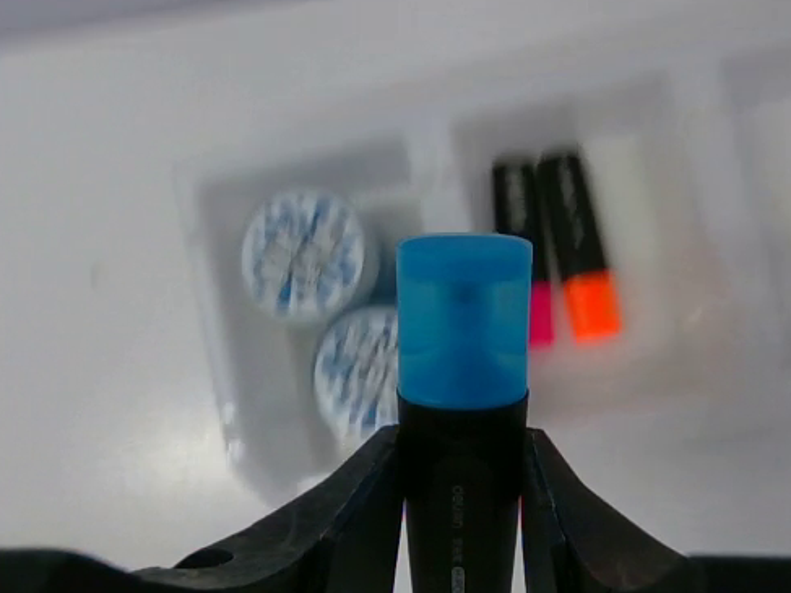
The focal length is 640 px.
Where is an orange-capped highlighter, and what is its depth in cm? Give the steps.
Location: (587, 277)
Opposite edges: (556, 151), (600, 338)
Apparent span = √((600 - 556)² + (338 - 151)²) = 192 px
Actual span ≈ 10.6 cm
Depth = focal length × actual span / apparent span = 640 × 10.6 / 192 = 35.3 cm
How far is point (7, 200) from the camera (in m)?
0.37
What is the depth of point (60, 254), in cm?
37.2
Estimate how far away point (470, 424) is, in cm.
12.2
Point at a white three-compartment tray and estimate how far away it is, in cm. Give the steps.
Location: (785, 145)
Opposite edges: (568, 41), (649, 444)
Apparent span = √((649 - 568)² + (444 - 41)²) = 411 px
Actual span ≈ 23.1 cm
Depth = focal length × actual span / apparent span = 640 × 23.1 / 411 = 36.0 cm
